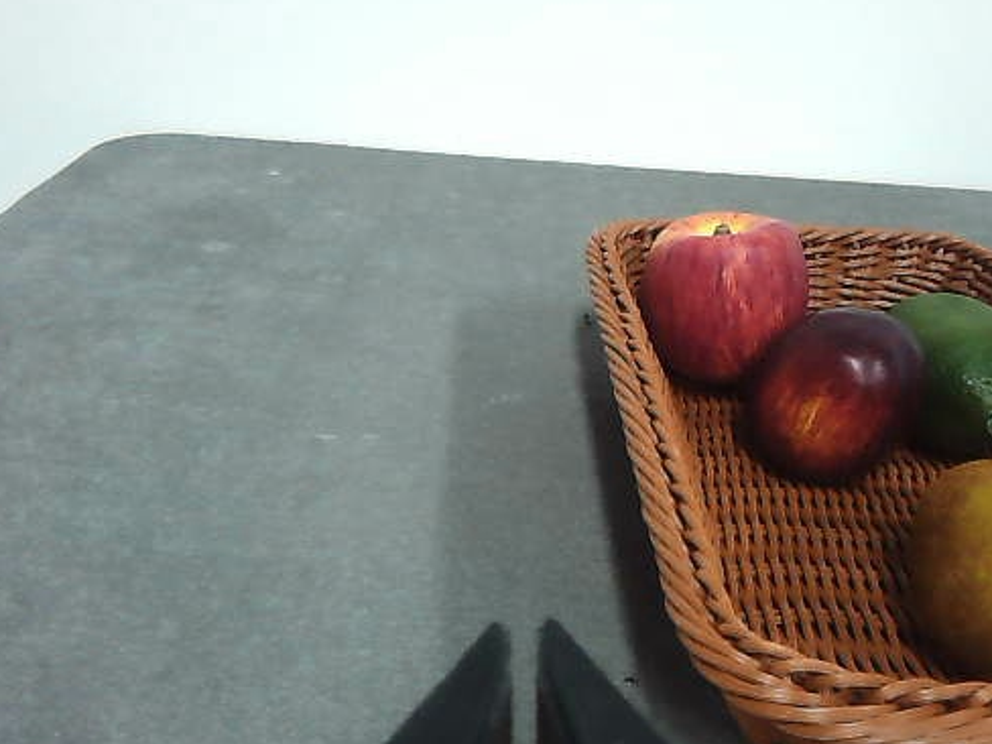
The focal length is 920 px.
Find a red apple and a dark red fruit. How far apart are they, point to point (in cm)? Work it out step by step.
Red apple: at (724, 295), depth ≈ 36.5 cm
Dark red fruit: at (832, 391), depth ≈ 32.1 cm
Offset across the image ≈ 4.8 cm
Depth offset = 36.5 − 32.1 = 4.4 cm
Straight-line distance = √(offset across the image² + depth offset²) = √(4.8² + 4.4²) = 6.5 cm
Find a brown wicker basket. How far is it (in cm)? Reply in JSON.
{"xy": [682, 472], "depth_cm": 25.5}
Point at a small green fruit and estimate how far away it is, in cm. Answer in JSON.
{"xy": [968, 370], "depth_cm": 34.3}
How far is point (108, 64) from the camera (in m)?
0.654
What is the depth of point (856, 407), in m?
0.321
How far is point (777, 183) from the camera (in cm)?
70.4
